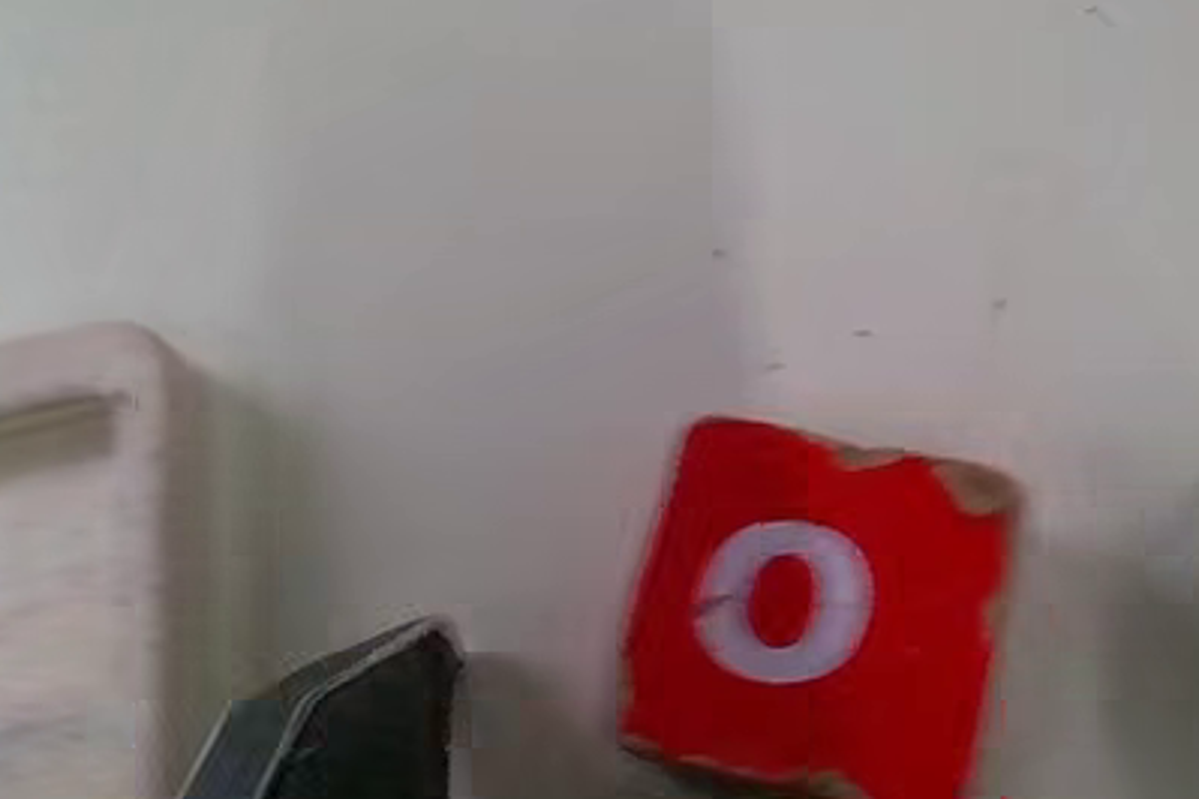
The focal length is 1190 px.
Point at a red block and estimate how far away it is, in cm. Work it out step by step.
Position in the image: (821, 584)
Edge pixels: (638, 587), (989, 654)
Size in pixels = sqrt((989 - 638)^2 + (654 - 587)^2) = 357 px
Actual size: about 2.9 cm
Distance from the camera = focal length * actual size / size in pixels = 1190 * 2.9 / 357 = 9.7 cm
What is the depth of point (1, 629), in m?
0.107
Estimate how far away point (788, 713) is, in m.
0.094
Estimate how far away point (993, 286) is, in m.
0.116
